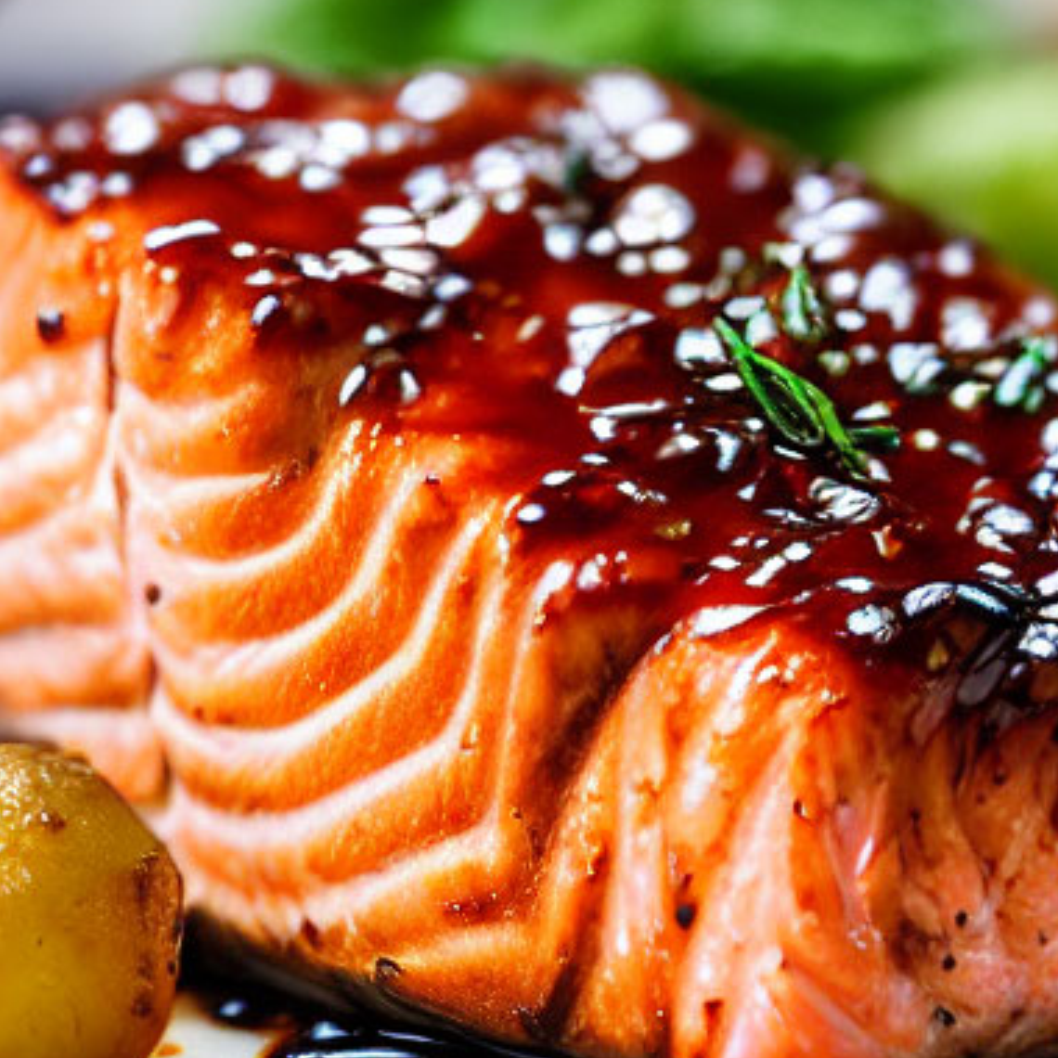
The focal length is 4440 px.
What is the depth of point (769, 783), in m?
0.305
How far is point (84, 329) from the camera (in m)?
0.348
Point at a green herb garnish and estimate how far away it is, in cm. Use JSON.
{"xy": [803, 407], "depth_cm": 32.9}
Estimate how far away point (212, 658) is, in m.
0.339
